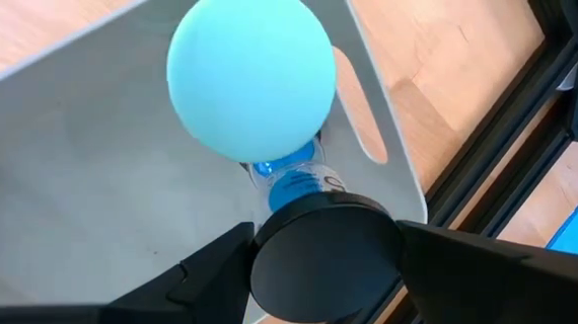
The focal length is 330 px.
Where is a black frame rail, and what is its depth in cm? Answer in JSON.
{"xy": [576, 42], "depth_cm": 23.6}
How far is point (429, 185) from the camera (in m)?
0.252
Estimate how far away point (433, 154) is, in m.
0.244
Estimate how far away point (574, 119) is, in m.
0.255
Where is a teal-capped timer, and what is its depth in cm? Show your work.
Pixel: (251, 69)
Edge pixels: (167, 81), (335, 81)
Size in pixels = 335 - 167 = 168 px
Physical size ≈ 4.3 cm
Depth = focal length * physical size / size in pixels = 330 * 4.3 / 168 = 8.4 cm
